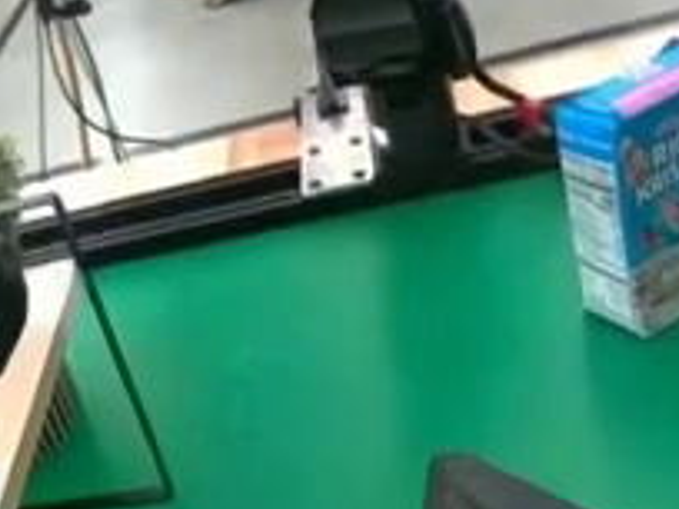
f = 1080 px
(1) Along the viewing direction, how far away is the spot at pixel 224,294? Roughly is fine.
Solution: That's 70 cm.
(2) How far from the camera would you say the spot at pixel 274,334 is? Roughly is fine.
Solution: It's about 65 cm away.
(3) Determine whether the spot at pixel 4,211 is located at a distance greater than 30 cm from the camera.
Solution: yes
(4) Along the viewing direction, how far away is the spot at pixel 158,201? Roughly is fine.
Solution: About 81 cm.
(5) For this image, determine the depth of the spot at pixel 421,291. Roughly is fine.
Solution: 66 cm or so.
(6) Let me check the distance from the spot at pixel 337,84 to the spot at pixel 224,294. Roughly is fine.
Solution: Looks like 16 cm.
